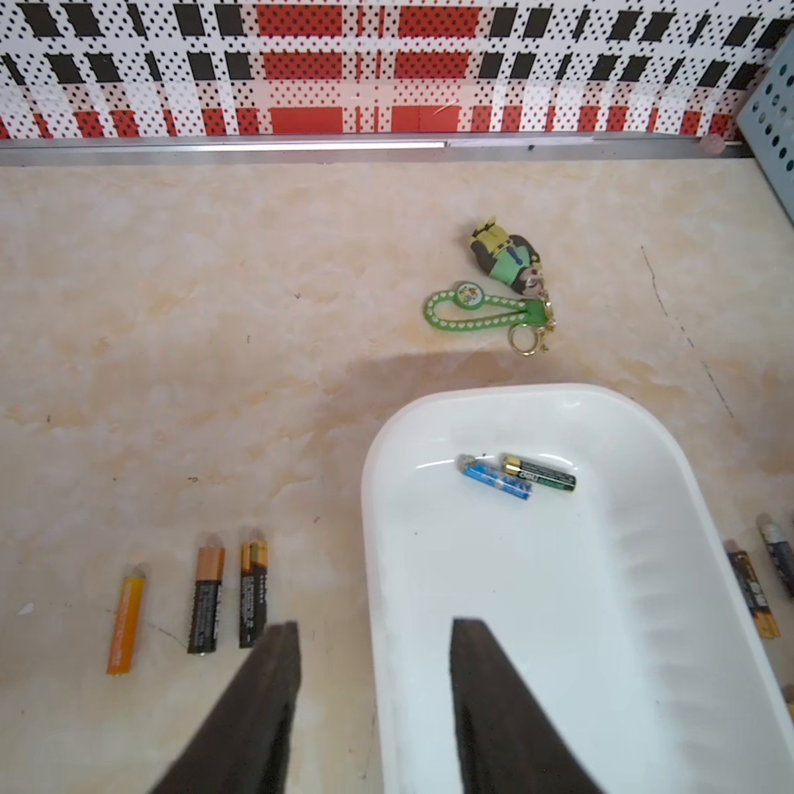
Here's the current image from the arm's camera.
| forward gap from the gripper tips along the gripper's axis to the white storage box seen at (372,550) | 9.3 cm |
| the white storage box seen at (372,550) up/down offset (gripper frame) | 6.8 cm down |
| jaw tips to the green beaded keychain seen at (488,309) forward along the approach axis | 26.4 cm |
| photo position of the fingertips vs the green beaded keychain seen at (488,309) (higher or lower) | lower |
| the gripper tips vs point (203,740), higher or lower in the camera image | higher |
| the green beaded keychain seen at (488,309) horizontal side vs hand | right |
